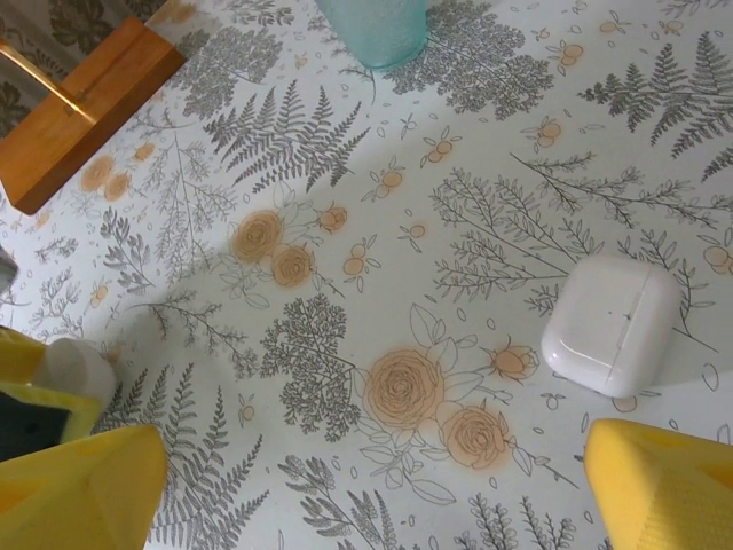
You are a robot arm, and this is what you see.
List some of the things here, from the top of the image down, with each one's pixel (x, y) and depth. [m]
teal glass cup: [381, 34]; 0.290 m
wooden napkin holder: [80, 114]; 0.434 m
white earbuds case: [608, 330]; 0.181 m

